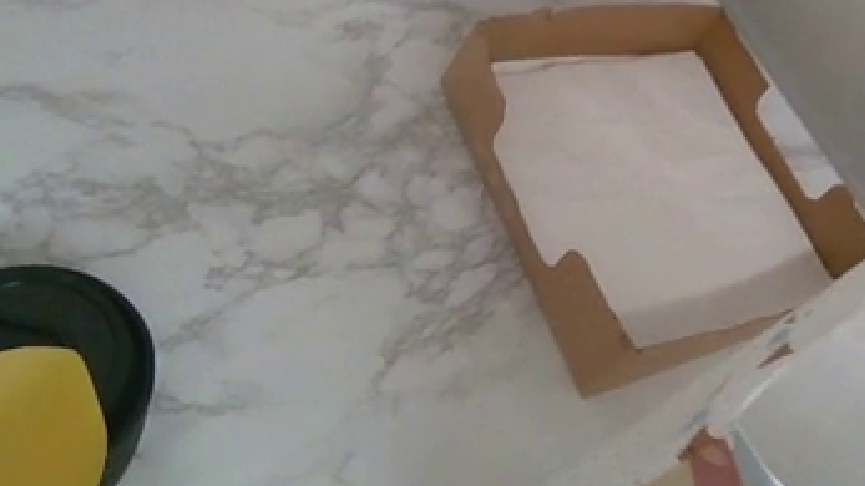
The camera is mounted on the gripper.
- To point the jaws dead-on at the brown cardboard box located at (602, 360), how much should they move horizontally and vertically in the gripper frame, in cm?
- right by 0.5 cm, down by 27.5 cm
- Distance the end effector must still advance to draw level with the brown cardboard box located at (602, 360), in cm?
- 29.1 cm
